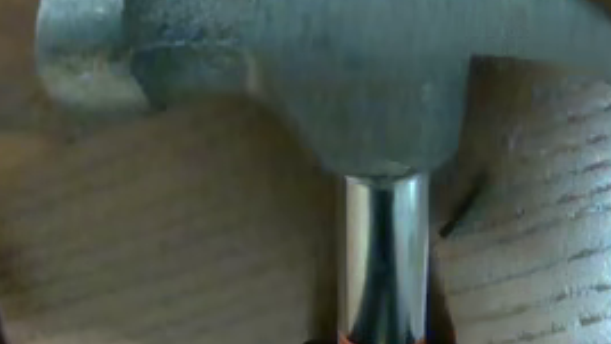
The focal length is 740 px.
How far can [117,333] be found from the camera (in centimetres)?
10.3

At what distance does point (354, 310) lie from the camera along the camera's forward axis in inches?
3.27

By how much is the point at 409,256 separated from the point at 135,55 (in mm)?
36

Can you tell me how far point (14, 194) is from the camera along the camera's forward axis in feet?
0.32

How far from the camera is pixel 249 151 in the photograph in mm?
88

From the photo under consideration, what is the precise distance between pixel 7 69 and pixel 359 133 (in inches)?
1.68

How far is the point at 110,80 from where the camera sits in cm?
8.1

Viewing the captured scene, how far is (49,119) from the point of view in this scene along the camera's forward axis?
91 millimetres

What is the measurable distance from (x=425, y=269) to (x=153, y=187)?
1.34 inches

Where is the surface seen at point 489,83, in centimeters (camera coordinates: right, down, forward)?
(2.0, -1.0, 7.9)

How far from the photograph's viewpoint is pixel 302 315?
0.10m

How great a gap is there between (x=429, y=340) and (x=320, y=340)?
0.047 feet

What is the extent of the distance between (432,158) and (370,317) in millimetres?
19

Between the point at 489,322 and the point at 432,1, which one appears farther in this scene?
the point at 489,322

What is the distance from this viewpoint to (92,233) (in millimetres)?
97

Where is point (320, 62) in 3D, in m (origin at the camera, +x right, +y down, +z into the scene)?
(0.002, -0.011, 0.073)

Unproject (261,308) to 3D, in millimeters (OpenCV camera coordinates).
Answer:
(-5, 17, 97)

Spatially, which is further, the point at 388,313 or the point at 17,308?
the point at 17,308

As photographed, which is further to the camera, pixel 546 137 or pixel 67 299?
pixel 67 299

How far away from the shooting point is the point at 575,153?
0.264 ft
